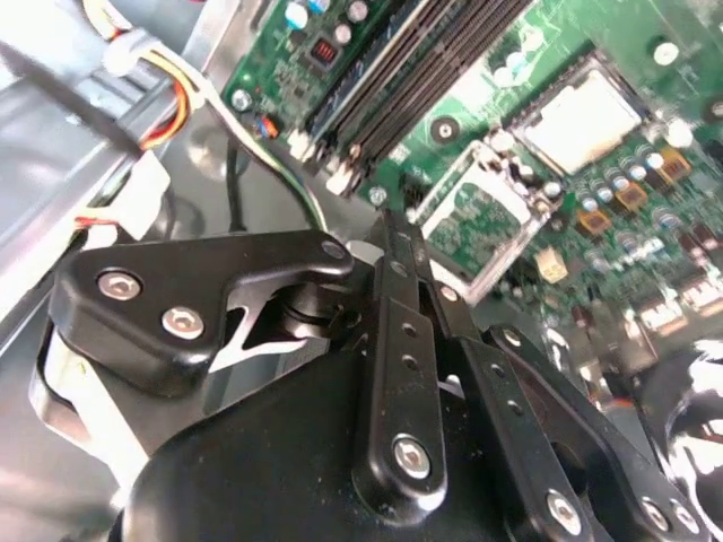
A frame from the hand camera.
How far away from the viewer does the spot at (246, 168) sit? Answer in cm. 22.2
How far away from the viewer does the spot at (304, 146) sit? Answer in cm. 17.4
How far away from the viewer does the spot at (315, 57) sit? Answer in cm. 16.6
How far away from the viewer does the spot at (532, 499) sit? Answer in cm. 6.6
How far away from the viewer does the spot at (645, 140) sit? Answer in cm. 18.6
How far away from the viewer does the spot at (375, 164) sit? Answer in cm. 19.3
